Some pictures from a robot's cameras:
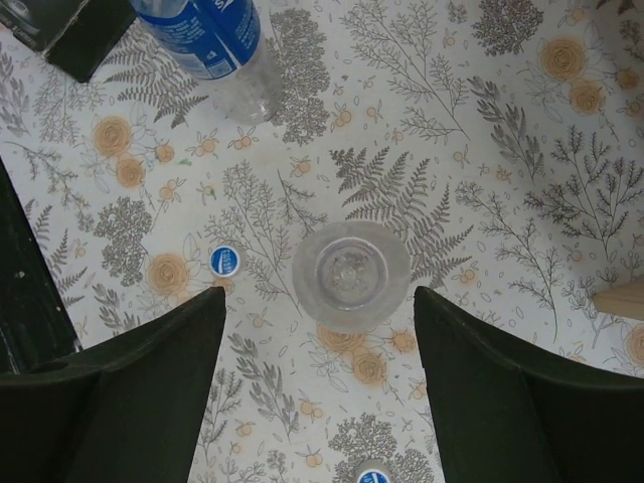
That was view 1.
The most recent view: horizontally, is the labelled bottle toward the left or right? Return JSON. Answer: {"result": "left"}
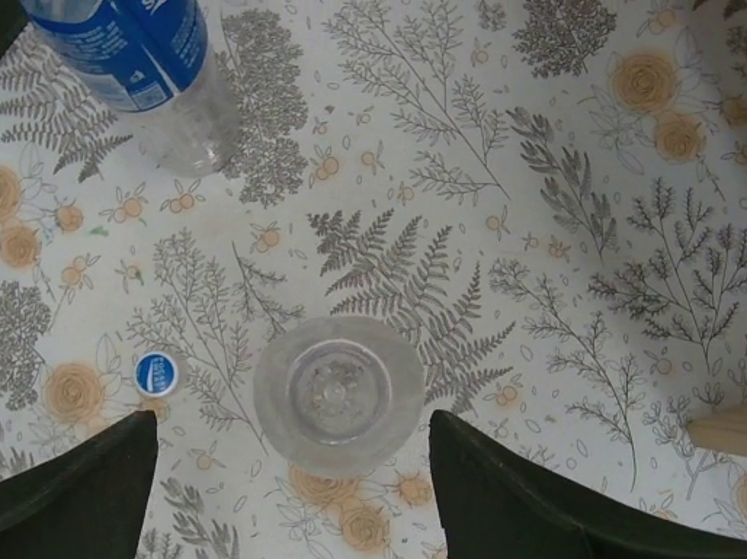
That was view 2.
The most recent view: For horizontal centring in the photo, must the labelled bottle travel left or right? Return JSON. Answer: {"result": "right"}
